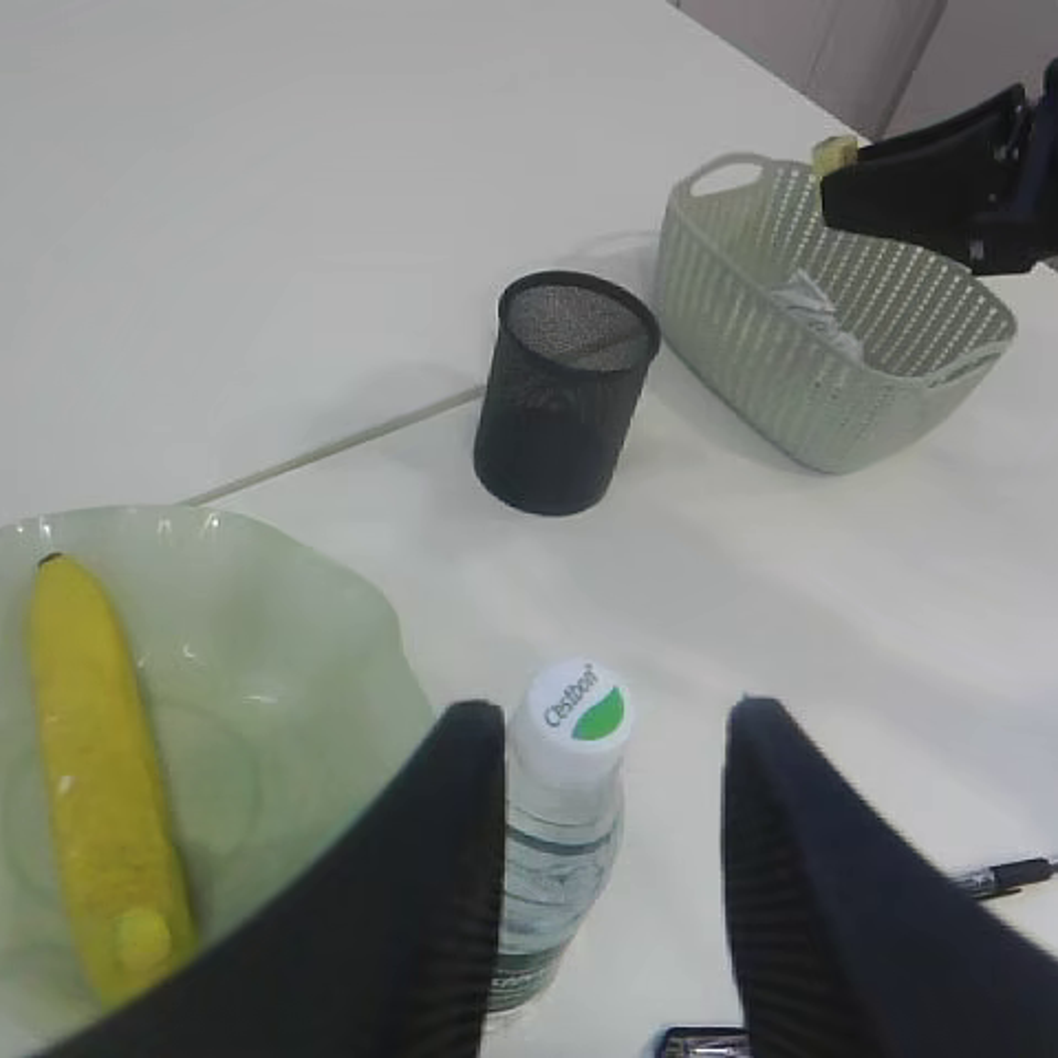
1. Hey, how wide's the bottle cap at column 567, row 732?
Approximately 2.9 cm.
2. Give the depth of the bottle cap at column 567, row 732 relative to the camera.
Somewhere near 28.7 cm.
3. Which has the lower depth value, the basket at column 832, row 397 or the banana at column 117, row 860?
The banana is in front.
